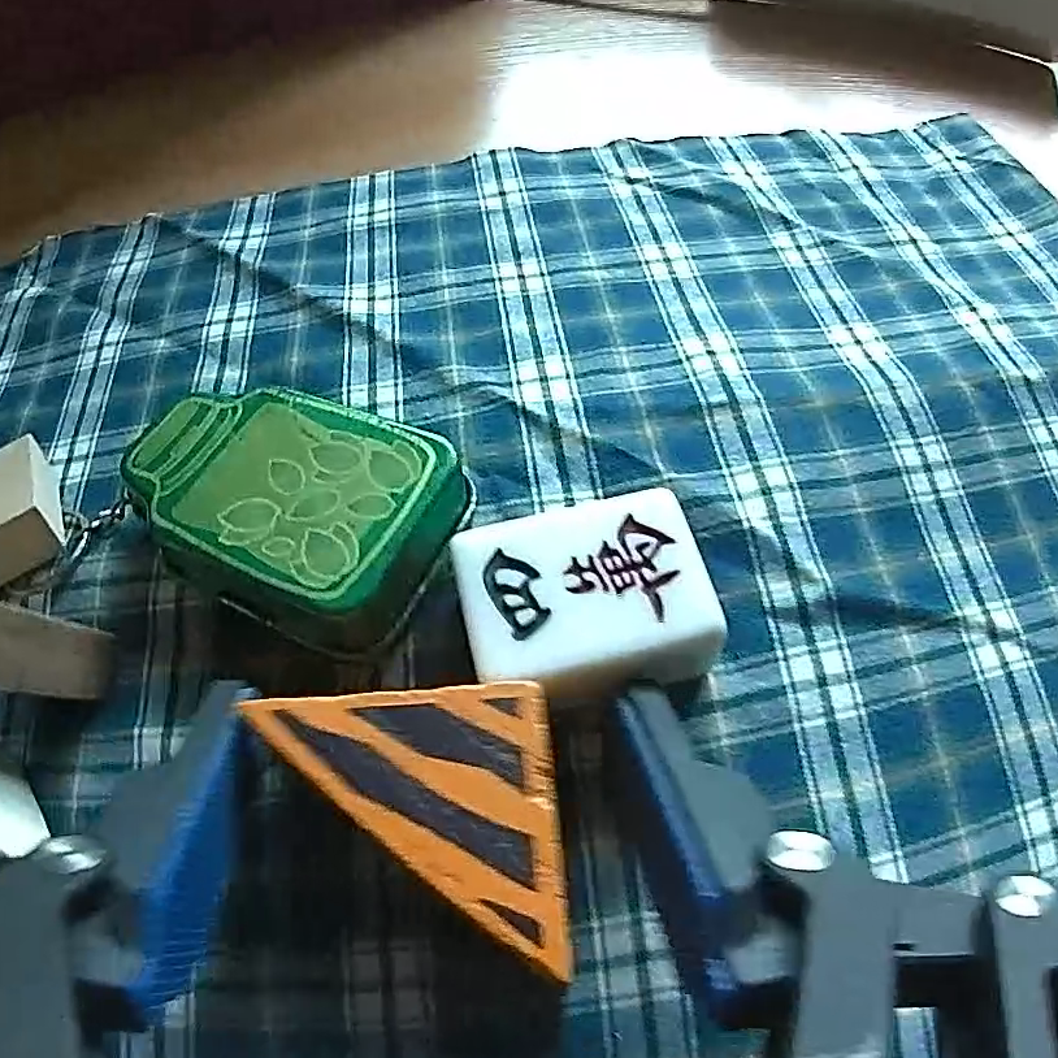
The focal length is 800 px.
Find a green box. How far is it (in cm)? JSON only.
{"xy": [308, 510], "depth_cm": 13.4}
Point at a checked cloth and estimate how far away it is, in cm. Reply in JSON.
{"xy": [1023, 598], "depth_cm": 12.4}
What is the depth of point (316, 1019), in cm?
10.1
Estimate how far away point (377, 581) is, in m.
0.12
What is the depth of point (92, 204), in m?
0.26
